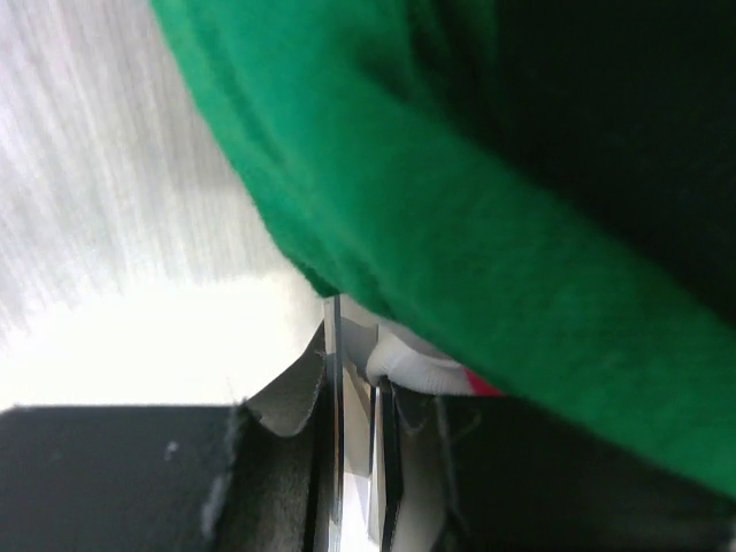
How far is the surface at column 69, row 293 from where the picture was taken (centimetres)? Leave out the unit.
16.3
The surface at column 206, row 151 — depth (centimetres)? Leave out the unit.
15.6
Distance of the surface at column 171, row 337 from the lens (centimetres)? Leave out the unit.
18.8
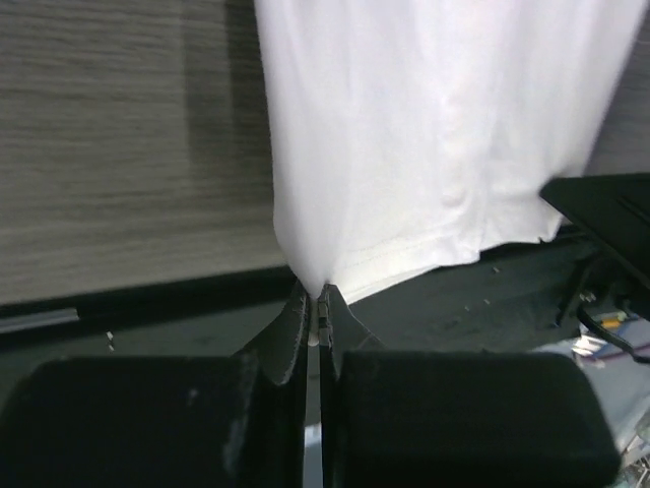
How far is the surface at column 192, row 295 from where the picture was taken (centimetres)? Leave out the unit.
17.6
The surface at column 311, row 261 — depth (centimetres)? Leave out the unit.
17.3
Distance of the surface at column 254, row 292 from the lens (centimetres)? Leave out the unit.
19.0
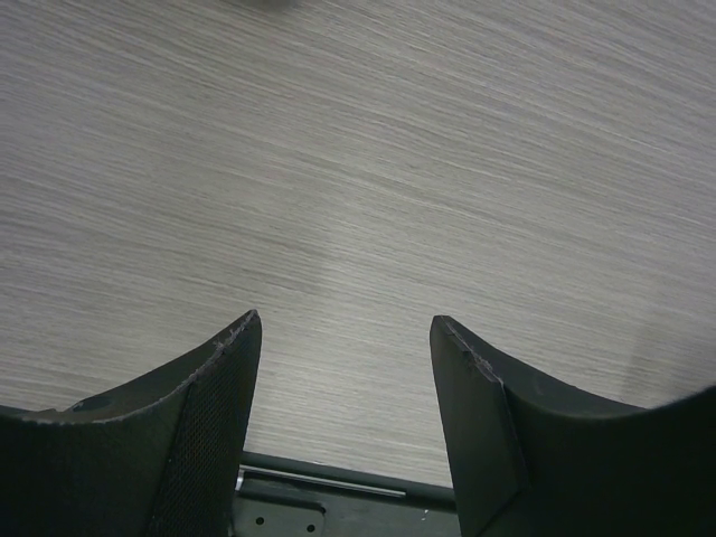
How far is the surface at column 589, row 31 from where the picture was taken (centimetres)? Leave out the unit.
36.8
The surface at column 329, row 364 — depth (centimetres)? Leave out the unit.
34.2
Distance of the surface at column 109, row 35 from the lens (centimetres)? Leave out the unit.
30.1
